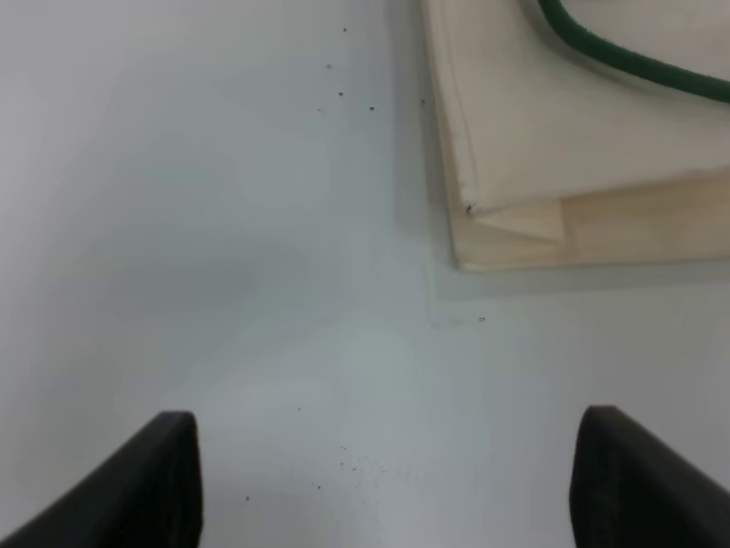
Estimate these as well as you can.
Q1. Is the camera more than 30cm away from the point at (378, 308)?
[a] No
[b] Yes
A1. b

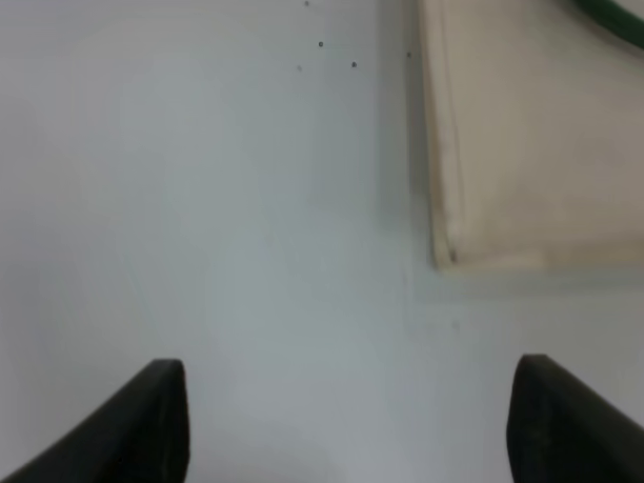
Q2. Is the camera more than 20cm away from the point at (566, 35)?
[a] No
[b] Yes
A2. b

